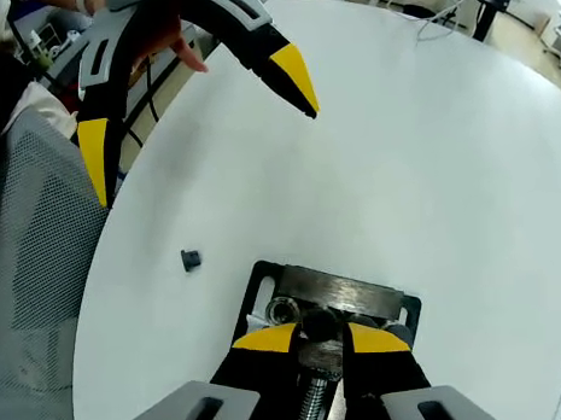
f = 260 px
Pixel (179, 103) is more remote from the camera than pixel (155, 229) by 6.4 centimeters.
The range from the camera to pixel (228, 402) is 5.2 centimeters.
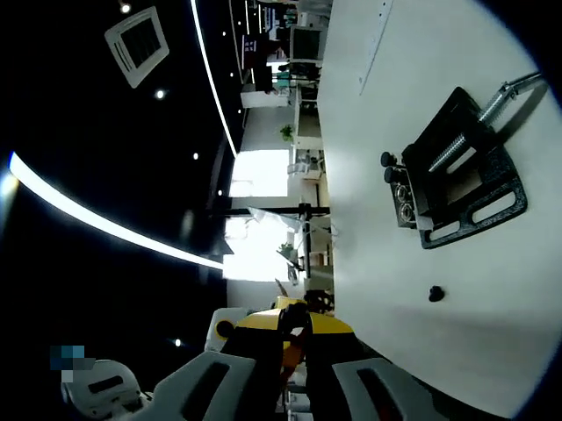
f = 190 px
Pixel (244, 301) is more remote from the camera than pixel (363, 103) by 340.5 centimeters.
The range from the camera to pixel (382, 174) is 30.0 centimeters.
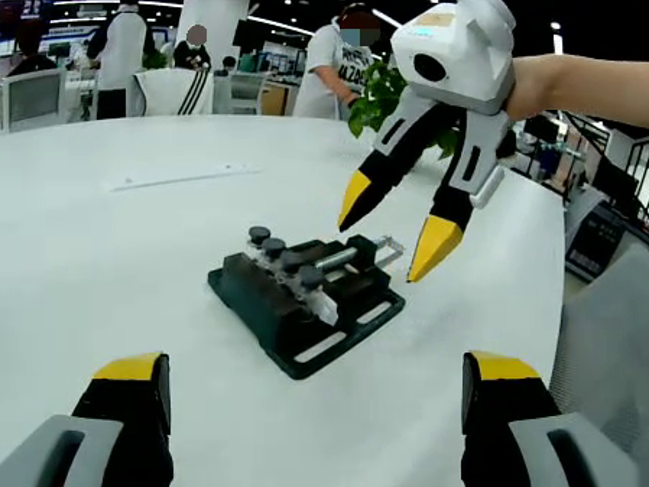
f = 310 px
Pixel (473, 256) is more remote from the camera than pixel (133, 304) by 22.8 centimeters.
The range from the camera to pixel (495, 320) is 31.5 centimeters.
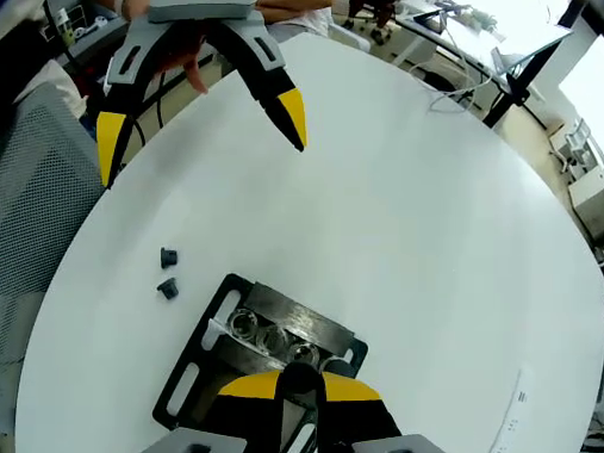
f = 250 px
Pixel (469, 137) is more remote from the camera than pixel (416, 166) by 6.9 centimeters.
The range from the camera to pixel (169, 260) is 19.3 centimeters.
